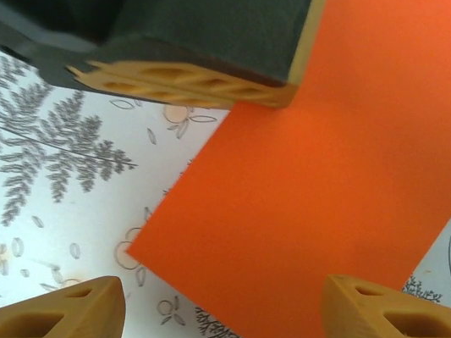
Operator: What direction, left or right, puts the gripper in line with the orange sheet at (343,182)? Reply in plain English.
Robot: The answer is right.
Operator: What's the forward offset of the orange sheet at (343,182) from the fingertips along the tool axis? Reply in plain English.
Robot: 29 millimetres more.
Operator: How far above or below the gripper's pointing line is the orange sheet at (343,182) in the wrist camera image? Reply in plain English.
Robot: That's 20 millimetres up, gripper frame.
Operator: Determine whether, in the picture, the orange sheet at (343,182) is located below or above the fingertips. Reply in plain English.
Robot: The orange sheet at (343,182) appears above the fingertips in the picture.
